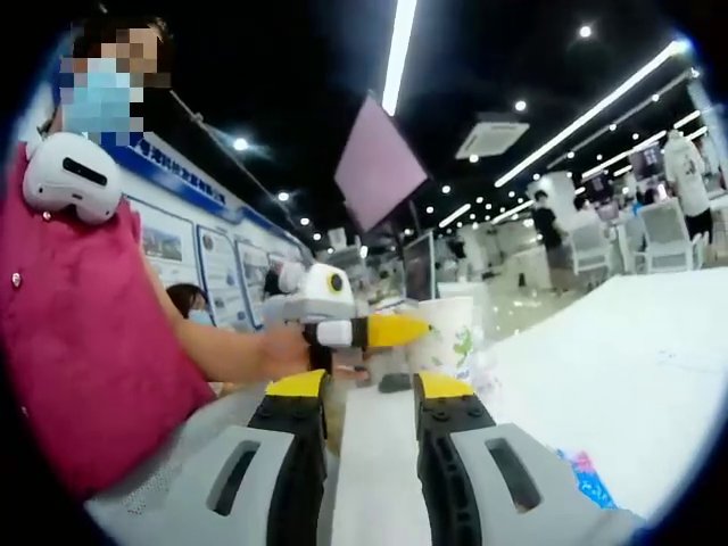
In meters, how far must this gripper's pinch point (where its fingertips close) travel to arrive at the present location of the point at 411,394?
0.462

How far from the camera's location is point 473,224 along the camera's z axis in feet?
16.902

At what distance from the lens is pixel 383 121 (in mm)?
636

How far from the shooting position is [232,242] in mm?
2442

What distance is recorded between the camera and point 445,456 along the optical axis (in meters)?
0.051

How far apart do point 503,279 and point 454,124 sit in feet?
11.277

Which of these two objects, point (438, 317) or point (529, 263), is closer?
point (438, 317)

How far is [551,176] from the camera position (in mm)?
4075

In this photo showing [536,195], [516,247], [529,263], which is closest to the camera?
[536,195]

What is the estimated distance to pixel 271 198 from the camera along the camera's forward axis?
3.590 m

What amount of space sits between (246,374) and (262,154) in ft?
9.733

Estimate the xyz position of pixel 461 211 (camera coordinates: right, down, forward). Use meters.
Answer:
(2.073, -1.290, 5.053)

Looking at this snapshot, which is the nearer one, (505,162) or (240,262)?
(240,262)

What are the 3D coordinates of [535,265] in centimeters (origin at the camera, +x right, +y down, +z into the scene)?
(315.1, -5.3, 380.7)

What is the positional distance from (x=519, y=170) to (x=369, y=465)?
546.8 cm

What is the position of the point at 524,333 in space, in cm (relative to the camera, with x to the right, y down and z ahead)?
(48.0, 20.1, 61.3)

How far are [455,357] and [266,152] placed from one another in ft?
10.097

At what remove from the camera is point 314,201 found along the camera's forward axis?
4.198m

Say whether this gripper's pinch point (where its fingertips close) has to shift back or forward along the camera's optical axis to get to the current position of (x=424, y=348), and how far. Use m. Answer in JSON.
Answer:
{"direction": "forward", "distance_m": 0.050}

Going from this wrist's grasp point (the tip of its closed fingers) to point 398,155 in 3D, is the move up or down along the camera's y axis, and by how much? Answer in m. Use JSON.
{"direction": "up", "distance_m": 0.393}

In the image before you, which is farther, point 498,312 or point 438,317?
point 498,312

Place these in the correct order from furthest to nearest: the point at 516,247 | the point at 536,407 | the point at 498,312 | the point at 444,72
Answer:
the point at 516,247, the point at 498,312, the point at 444,72, the point at 536,407

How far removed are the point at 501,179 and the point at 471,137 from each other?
2565 mm

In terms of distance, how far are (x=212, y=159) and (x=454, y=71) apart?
9.098ft

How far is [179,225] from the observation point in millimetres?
1473

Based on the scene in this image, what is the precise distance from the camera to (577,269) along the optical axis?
77.51 inches

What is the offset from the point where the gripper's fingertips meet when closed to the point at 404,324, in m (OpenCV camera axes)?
(0.016, -0.012, 0.052)
